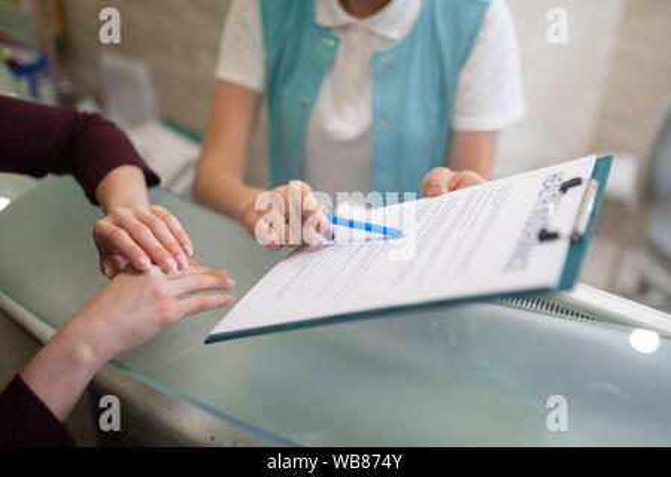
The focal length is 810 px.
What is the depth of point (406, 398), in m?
0.65
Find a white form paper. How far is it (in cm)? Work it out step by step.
Pixel: (425, 255)
Opposite edges: (213, 330), (577, 207)
Size in the image = sqrt((577 - 213)**2 + (330 - 207)**2) = 384 px
True size ~ 29.8 cm
Depth = focal length * true size / size in the image = 810 * 29.8 / 384 = 62.9 cm
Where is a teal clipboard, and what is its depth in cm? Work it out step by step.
Pixel: (565, 278)
Opposite edges: (208, 343), (595, 227)
Size in the image = sqrt((595 - 208)**2 + (343 - 227)**2) = 404 px
True size ~ 27.3 cm
Depth = focal length * true size / size in the image = 810 * 27.3 / 404 = 54.7 cm
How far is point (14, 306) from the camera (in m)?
0.74
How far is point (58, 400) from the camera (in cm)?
62.9
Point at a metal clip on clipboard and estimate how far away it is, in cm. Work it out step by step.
Pixel: (580, 213)
Opposite edges: (547, 240), (595, 179)
Size in the image = sqrt((595 - 547)**2 + (240 - 179)**2) = 78 px
True size ~ 5.6 cm
Depth = focal length * true size / size in the image = 810 * 5.6 / 78 = 58.2 cm
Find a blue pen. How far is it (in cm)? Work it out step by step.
Pixel: (366, 227)
Opposite edges: (327, 218), (401, 234)
Size in the image = sqrt((401 - 327)**2 + (234 - 218)**2) = 76 px
True size ~ 6.6 cm
Depth = focal length * true size / size in the image = 810 * 6.6 / 76 = 70.3 cm
